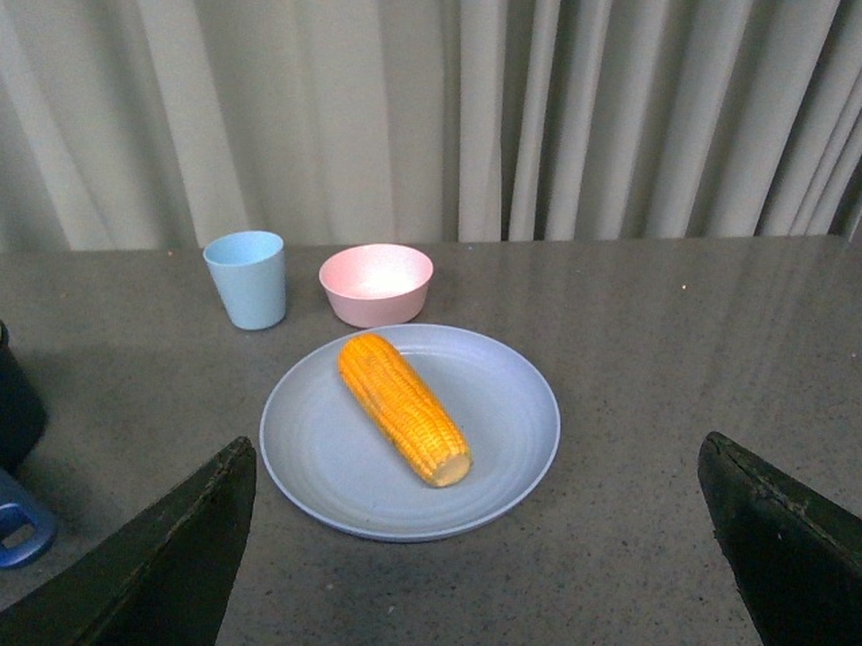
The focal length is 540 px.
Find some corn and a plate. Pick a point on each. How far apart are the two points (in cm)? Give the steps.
Corn: pixel (379, 376), depth ~ 41.0 cm
Plate: pixel (330, 460), depth ~ 39.6 cm
Difference across the image ~ 7.0 cm
Depth difference = 41.0 - 39.6 = 1.4 cm
Straight-line distance = sqrt(difference across the image**2 + depth difference**2) = sqrt(7.0**2 + 1.4**2) = 7.1 cm
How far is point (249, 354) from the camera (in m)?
0.517
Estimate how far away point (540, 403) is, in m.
0.420
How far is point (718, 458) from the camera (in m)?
0.093
